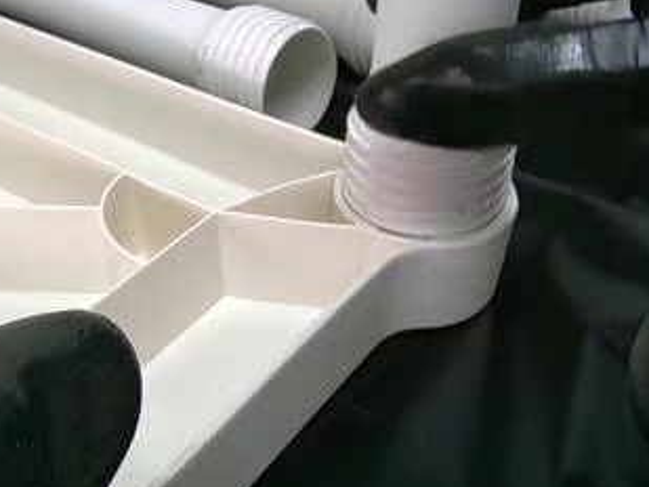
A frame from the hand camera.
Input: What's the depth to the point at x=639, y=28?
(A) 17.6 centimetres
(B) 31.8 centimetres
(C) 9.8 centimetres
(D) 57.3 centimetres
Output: (A) 17.6 centimetres
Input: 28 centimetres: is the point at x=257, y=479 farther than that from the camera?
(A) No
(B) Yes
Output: (A) No
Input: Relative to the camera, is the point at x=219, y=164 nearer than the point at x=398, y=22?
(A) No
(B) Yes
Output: (A) No
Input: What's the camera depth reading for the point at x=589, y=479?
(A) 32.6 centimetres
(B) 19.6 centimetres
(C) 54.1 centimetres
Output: (B) 19.6 centimetres
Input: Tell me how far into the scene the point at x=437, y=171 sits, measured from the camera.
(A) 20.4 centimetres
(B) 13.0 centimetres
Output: (A) 20.4 centimetres
